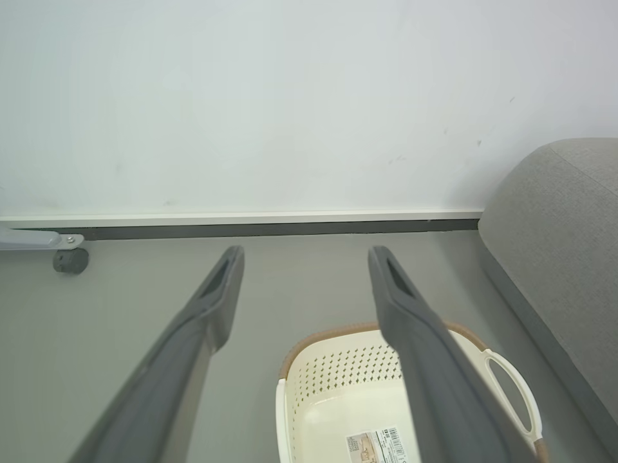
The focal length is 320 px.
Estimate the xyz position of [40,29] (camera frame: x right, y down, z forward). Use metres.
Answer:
(-0.414, -0.313, 0.459)

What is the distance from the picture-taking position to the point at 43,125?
54.4 centimetres

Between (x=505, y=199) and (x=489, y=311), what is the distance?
242 millimetres

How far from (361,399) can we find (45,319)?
59.4cm

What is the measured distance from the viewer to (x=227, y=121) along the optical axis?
592 mm

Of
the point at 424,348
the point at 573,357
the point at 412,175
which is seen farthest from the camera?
the point at 412,175

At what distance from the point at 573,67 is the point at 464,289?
502mm

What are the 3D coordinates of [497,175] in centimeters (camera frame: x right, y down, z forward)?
(46.1, -13.7, 75.7)

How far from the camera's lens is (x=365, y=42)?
540mm

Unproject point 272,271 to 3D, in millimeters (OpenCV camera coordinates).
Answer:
(-81, 89, 699)

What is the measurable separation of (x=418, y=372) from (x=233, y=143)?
61.1 cm

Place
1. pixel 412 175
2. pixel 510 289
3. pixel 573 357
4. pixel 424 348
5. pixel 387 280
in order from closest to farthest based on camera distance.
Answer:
pixel 424 348 < pixel 387 280 < pixel 573 357 < pixel 510 289 < pixel 412 175

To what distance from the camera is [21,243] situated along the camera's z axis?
0.586 metres

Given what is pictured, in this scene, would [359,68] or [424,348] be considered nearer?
[424,348]

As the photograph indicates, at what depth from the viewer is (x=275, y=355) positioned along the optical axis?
0.553m

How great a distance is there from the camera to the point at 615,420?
40.0 cm

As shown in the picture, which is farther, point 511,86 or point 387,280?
point 511,86

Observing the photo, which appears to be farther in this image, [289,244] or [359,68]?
[289,244]

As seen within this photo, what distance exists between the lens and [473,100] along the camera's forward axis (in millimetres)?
631

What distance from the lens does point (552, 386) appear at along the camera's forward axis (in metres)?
0.536

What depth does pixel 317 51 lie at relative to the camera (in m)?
0.540

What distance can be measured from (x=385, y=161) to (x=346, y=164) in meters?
0.088

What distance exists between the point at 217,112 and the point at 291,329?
43.4cm
